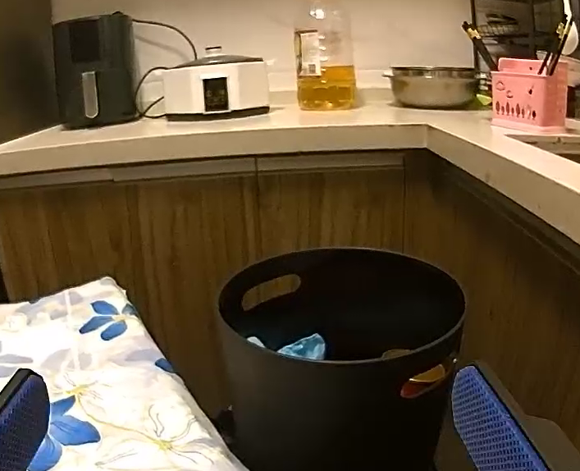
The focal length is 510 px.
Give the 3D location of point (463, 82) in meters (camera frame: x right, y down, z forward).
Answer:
(0.463, -0.400, 1.222)

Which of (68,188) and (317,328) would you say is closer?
(317,328)

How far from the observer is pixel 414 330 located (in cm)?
51.4

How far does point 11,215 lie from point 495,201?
958 millimetres

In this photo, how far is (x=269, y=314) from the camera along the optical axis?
21.03 inches

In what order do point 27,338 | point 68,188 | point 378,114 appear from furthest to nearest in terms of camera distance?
1. point 378,114
2. point 68,188
3. point 27,338

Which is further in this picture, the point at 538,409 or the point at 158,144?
the point at 158,144

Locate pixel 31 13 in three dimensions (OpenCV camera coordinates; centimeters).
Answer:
(-73.0, -64.1, 119.2)

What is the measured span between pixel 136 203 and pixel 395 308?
63.7 centimetres

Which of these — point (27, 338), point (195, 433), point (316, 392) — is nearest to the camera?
point (316, 392)

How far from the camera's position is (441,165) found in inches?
36.63

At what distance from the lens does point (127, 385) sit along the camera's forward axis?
1.441 feet

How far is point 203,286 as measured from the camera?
3.426ft

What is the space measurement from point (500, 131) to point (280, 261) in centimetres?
55.5

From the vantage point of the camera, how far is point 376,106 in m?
1.334

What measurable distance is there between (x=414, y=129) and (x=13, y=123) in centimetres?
97.7

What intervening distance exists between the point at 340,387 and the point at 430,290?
0.615ft

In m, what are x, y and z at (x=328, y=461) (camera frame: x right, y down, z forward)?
(0.034, 0.183, 0.377)

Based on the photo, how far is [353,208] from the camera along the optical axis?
1.000 metres

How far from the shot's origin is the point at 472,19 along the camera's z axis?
4.538 ft

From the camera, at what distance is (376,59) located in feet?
4.697

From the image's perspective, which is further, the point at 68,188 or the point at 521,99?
the point at 68,188

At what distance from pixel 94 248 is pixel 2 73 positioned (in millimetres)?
535
